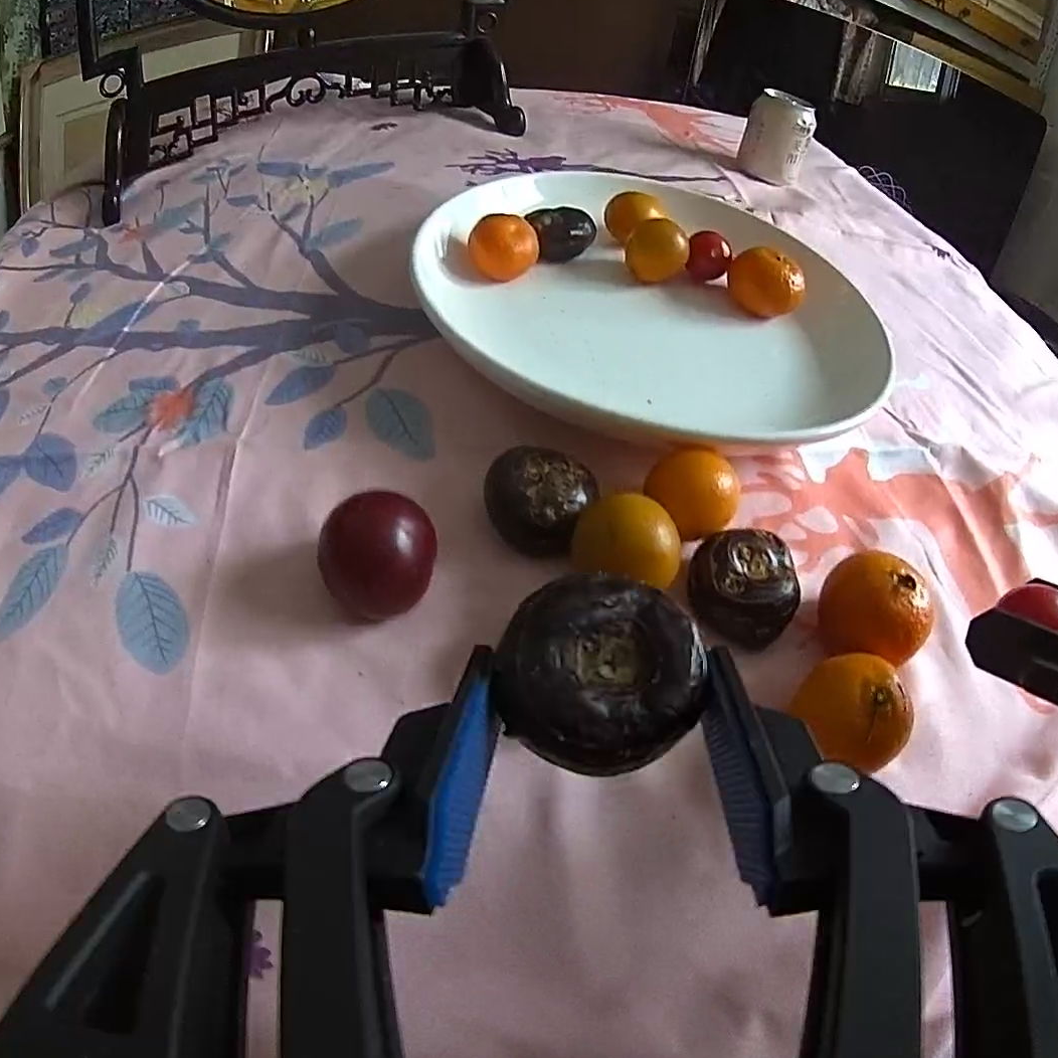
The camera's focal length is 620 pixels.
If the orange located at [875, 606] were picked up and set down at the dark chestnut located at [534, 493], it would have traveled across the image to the left.
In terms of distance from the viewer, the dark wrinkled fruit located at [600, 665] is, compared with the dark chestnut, closer.
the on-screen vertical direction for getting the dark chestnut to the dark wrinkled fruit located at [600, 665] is down
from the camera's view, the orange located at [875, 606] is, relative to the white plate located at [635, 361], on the right.
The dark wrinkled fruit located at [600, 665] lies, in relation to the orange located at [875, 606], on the left side of it in the image.
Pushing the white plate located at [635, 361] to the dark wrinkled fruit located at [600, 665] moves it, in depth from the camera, closer
